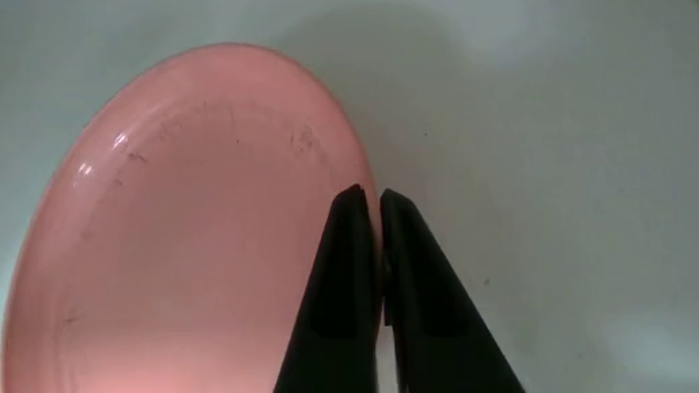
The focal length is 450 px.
the surface at (157,386) depth estimate = 16 cm
the surface at (142,94) depth estimate = 18 cm
the surface at (172,201) depth estimate = 17 cm
the surface at (127,70) depth estimate = 26 cm
the surface at (290,222) depth estimate = 15 cm
the surface at (252,314) depth estimate = 15 cm
distance between the surface at (222,388) and the surface at (127,70) = 20 cm
the surface at (222,388) depth (from camera) = 15 cm
